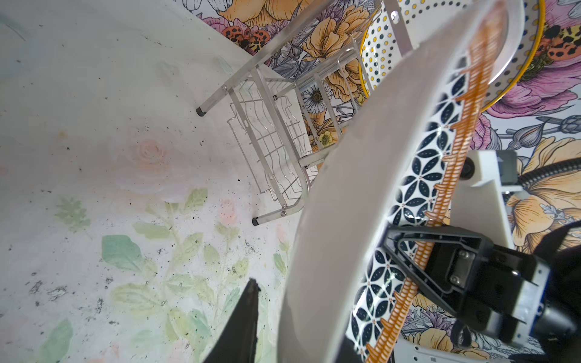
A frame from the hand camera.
[INFO] estimated 3D distance, pixel (283,138) to pixel (468,132): 219 mm
[INFO] sensor-to-pixel (503,138) distance: 551 mm
[INFO] pixel (468,132) depth (from camera): 152 mm
[INFO] farther from viewpoint pixel (283,138) vs pixel (432,273): Pixel (283,138)
[INFO] further back: pixel (127,199) or pixel (362,298): Pixel (127,199)
